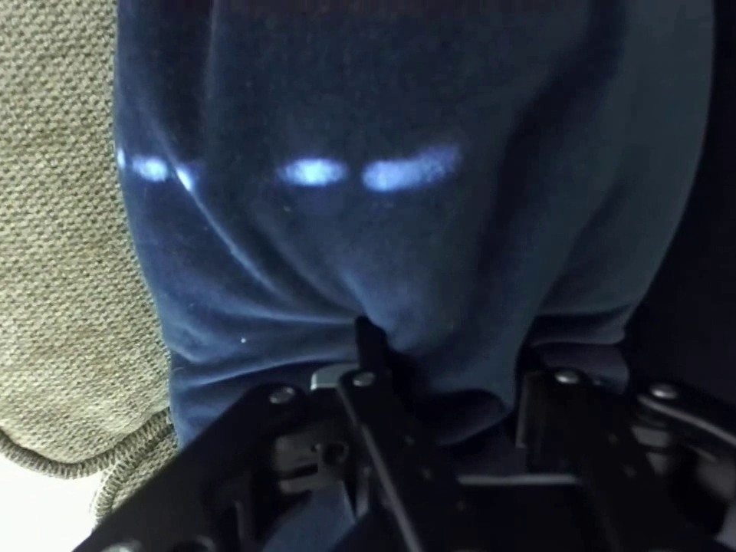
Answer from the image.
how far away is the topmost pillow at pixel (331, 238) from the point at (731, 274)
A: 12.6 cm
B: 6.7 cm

A: 12.6 cm

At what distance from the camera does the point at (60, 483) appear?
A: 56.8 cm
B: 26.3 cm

B: 26.3 cm

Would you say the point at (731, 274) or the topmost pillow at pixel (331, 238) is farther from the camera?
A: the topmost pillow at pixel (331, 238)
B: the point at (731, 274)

B: the point at (731, 274)

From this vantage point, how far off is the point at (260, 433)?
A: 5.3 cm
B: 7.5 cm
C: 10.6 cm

C: 10.6 cm

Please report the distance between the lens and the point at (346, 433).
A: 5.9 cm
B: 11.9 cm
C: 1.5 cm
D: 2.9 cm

B: 11.9 cm

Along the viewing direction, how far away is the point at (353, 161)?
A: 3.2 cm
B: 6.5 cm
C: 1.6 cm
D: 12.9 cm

D: 12.9 cm

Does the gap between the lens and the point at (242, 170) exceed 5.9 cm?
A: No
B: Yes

B: Yes

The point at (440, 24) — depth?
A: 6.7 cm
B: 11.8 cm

B: 11.8 cm

